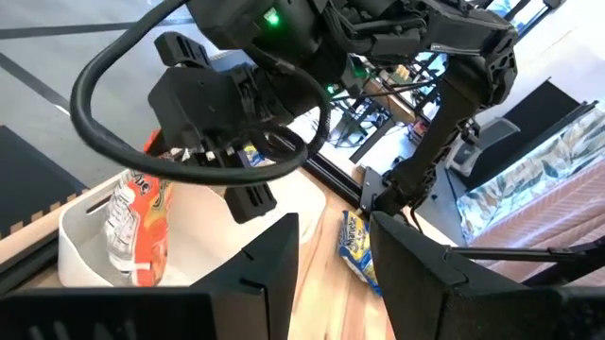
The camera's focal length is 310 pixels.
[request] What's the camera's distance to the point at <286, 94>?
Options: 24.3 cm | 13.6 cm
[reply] 24.3 cm
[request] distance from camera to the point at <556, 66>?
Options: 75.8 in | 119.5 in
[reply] 119.5 in
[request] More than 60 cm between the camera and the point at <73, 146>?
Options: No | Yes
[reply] Yes
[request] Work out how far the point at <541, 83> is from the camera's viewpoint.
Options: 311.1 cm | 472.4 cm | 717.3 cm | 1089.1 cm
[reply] 311.1 cm
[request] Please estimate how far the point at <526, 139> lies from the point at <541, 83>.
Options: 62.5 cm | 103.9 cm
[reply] 62.5 cm
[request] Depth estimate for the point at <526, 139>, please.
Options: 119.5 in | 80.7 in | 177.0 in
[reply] 119.5 in
